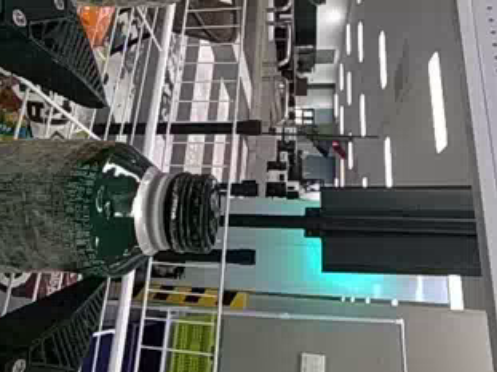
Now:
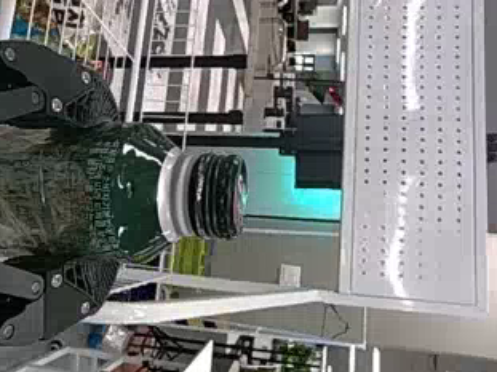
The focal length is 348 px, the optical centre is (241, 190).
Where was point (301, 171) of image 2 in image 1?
[329, 254]
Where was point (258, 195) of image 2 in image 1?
[274, 272]
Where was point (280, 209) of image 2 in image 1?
[301, 288]
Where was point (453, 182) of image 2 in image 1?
out of view
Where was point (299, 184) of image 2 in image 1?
[327, 267]
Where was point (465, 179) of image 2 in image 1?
out of view
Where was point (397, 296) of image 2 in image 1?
out of view
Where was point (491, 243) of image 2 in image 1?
out of view
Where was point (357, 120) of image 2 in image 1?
out of view
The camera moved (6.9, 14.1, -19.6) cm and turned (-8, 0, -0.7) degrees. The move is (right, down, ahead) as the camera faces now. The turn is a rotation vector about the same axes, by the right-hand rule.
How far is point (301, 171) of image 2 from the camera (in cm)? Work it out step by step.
Match in image 1: (329, 254)
Lens distortion: small
With the camera's turn undone = (329, 254) rotated by (8, 0, 0.7) degrees = (327, 206)
Disparity in y = 206 − 171 = 35 px
Pixels from centre = 206 − 190 = 16 px
Depth = (focal length × move down − pixels from centre × move ahead) / disparity = (348 × 14.1 − 16 × (-19.6)) / 35 = (4906.8 − (-313.6)) / 35 = 5220.4 / 35 = 149.2 cm
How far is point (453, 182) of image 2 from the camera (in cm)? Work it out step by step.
Match in image 1: out of view, so can't triangulate
Estimated depth ≈ 47.4 cm
